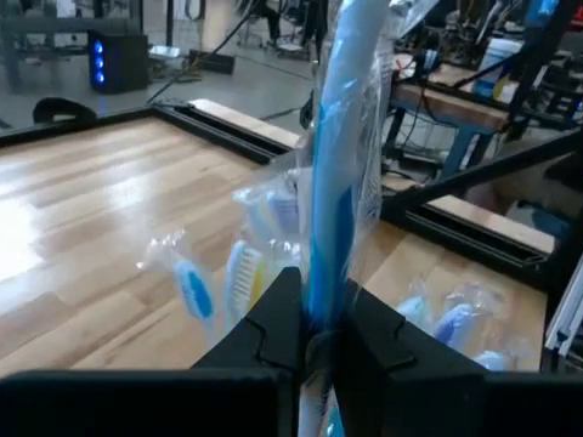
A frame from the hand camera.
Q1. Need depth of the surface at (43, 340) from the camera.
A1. 31.1 cm.

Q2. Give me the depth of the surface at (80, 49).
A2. 357.2 cm.

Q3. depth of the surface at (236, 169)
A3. 65.4 cm.

